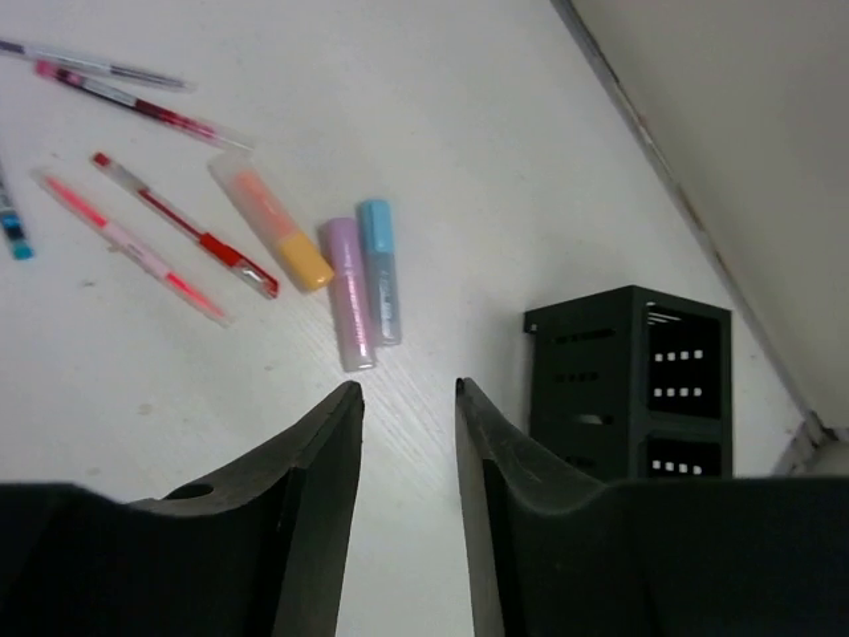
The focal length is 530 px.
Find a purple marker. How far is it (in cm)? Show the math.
Location: (349, 292)
Edges: (338, 218), (359, 369)
Apparent size = √((359 − 338)² + (369 − 218)²) = 152 px
Real size ≈ 11.7 cm
Distance = focal length × real size / apparent size = 530 × 11.7 / 152 = 40.8 cm
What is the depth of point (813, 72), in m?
0.456
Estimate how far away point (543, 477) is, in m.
0.078
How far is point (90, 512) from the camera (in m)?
0.038
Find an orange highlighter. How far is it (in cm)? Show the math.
Location: (263, 211)
Edges: (221, 155), (322, 287)
Apparent size = √((322 − 221)² + (287 − 155)²) = 166 px
Real size ≈ 12.2 cm
Distance = focal length × real size / apparent size = 530 × 12.2 / 166 = 39.0 cm
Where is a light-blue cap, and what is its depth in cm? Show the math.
Location: (373, 212)
Edges: (372, 199), (377, 252)
Apparent size = √((377 − 372)² + (252 − 199)²) = 53 px
Real size ≈ 4.2 cm
Distance = focal length × real size / apparent size = 530 × 4.2 / 53 = 42.0 cm
